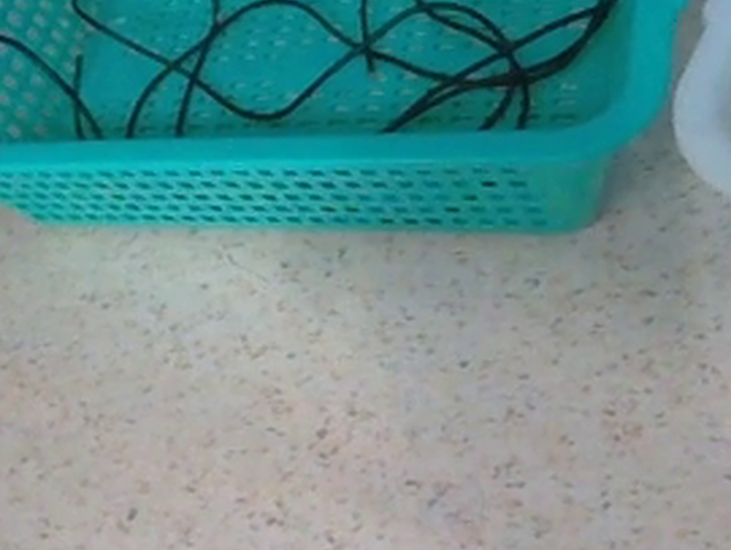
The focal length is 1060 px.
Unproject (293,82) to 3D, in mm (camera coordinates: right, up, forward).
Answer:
(-36, 96, 524)

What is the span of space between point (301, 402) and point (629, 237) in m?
0.148

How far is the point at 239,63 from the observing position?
0.542 metres

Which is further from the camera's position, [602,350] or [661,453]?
[602,350]

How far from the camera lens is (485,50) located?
49.8 centimetres

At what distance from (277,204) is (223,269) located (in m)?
0.062

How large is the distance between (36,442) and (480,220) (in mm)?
218

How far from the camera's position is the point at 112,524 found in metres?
0.436

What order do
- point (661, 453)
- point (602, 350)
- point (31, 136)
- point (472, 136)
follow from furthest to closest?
point (31, 136) > point (602, 350) > point (661, 453) > point (472, 136)

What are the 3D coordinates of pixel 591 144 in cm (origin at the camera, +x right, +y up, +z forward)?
(6.9, 4.0, 33.0)

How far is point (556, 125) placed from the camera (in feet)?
1.524

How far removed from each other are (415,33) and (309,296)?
5.78 inches

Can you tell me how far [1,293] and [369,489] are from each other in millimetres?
223

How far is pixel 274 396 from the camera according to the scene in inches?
17.48

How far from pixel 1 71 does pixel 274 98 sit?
0.140m

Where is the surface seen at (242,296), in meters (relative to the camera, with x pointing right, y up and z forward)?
(-0.055, -0.009, 0.473)

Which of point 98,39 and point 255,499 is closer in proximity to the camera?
point 255,499

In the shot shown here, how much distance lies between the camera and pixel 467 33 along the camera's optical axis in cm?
49.6

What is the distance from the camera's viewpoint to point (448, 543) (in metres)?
0.392

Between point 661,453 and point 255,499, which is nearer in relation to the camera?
point 661,453

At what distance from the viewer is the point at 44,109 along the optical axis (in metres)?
0.541

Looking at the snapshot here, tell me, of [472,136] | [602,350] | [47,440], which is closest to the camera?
[472,136]

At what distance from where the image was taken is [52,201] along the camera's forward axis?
46.5 cm
